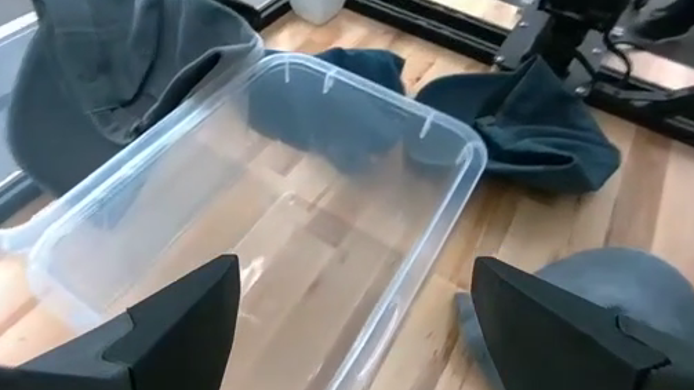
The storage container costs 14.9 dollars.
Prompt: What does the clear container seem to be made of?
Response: It seems to be made of transparent plastic.

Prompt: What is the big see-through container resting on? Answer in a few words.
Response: a wooden surface

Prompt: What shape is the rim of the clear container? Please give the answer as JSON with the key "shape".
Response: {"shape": "rounded rectangle"}

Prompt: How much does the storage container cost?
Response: The storage container costs 14.9 dollars.

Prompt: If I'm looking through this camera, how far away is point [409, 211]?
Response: About 18.3 inches.

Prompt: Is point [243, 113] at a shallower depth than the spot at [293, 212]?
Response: Yes.

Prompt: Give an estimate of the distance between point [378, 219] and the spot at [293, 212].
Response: That's roughly 3.4 inches.

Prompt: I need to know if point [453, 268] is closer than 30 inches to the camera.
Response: Yes.

